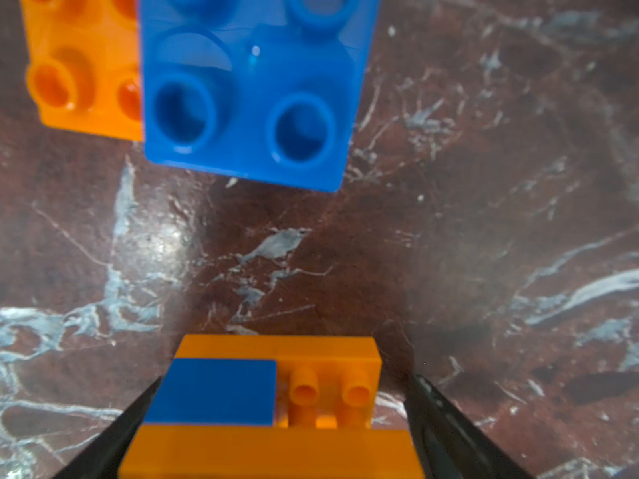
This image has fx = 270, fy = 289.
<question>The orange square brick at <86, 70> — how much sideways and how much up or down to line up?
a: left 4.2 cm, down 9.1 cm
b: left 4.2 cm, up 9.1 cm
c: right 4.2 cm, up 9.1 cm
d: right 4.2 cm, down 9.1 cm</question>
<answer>b</answer>
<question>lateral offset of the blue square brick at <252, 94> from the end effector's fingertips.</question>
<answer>left 0.6 cm</answer>
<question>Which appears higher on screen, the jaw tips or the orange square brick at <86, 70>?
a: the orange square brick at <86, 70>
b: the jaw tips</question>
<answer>a</answer>
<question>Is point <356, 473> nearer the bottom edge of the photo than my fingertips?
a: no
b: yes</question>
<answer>b</answer>
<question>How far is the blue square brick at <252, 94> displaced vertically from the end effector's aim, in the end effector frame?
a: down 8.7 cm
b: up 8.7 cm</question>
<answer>b</answer>
